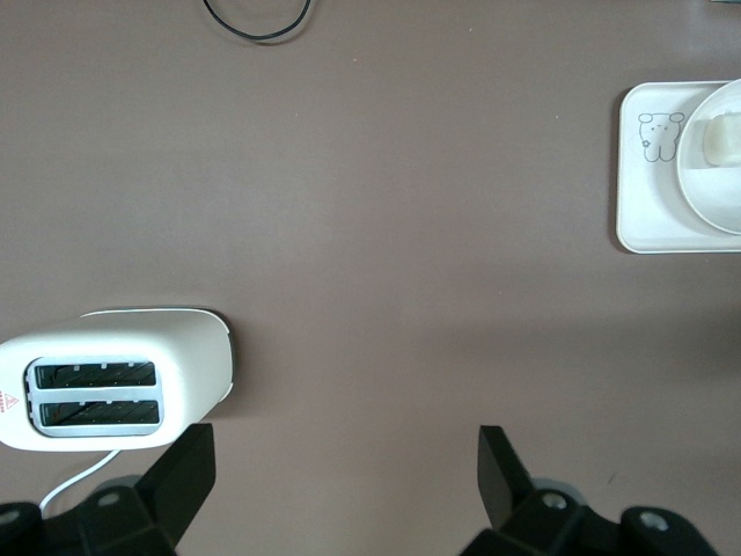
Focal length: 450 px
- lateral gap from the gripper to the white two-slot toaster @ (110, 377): left 28 cm
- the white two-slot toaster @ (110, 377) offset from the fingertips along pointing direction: 33 cm
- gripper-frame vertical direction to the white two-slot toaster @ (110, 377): down
